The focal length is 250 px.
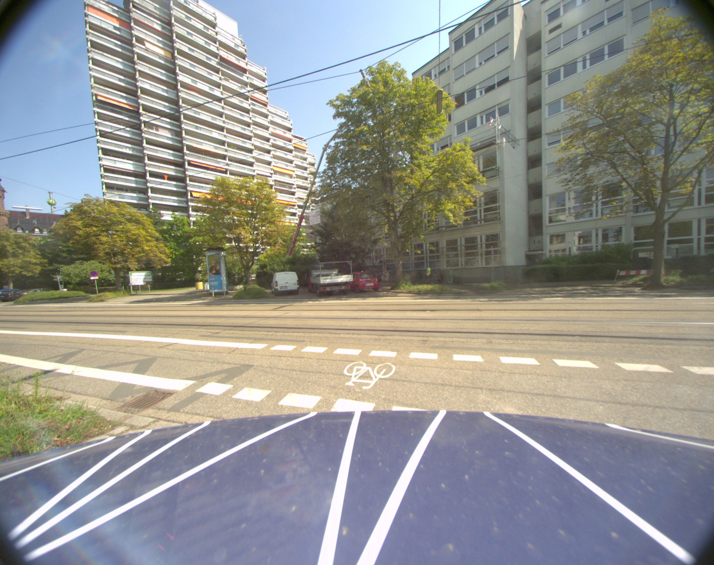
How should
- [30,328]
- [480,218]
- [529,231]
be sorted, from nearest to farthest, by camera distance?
[30,328]
[480,218]
[529,231]

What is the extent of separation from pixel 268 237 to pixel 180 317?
12406 millimetres

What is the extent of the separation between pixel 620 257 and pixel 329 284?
1988 centimetres

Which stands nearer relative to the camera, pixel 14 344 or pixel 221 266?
pixel 14 344

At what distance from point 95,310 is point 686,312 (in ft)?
88.7

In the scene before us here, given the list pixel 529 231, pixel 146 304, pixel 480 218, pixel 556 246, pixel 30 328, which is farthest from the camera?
pixel 529 231

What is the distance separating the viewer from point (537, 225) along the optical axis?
31.4 metres

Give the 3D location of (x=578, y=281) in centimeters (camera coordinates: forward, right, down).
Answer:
(1743, 1534, -29)

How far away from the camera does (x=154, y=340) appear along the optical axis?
275 inches

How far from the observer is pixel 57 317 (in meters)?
13.2

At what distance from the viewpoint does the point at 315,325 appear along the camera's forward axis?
7.69 metres

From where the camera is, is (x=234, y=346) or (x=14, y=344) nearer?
(x=234, y=346)

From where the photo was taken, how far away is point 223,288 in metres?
22.1

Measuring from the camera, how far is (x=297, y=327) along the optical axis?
305 inches

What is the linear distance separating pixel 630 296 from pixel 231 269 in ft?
101

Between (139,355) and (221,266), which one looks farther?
(221,266)

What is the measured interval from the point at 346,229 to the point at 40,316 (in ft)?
60.7

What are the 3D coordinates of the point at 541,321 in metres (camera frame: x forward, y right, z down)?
(6.37, 4.66, 0.91)

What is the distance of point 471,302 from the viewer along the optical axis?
10263 mm

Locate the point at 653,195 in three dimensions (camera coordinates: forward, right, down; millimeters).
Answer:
(14245, 16754, -5095)

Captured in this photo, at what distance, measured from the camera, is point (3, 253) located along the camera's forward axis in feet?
119

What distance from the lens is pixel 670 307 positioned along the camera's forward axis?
287 inches

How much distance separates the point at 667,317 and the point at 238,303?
18.0 meters
